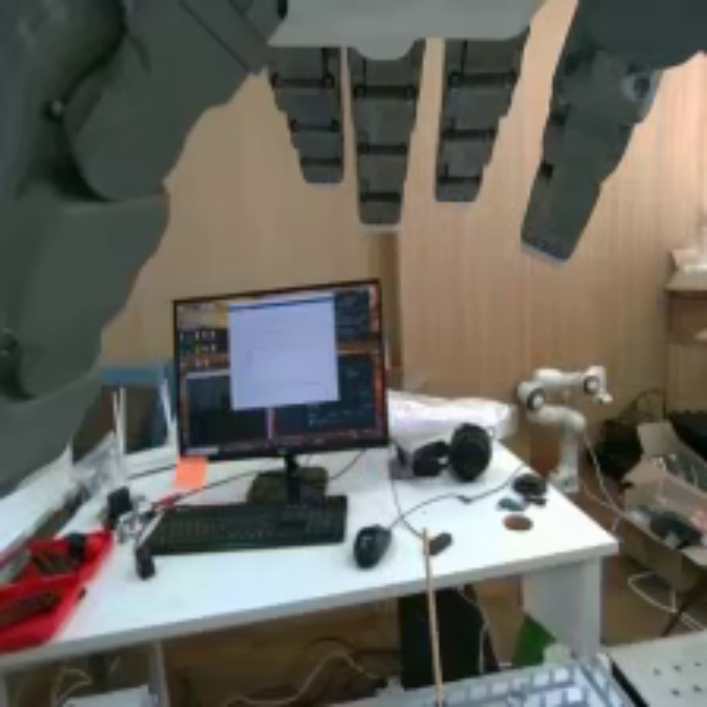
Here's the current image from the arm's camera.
**Question:** Bucketing x into two bins where bin 0 is the left half, which does the lit monitor fall in, column 1 or column 0?
**Answer:** column 0

**Question:** If the box drawn around the lit monitor is expanded until it covers the mouse too, which vertical edge of the box stays where it was, the right or left one?
**Answer:** left

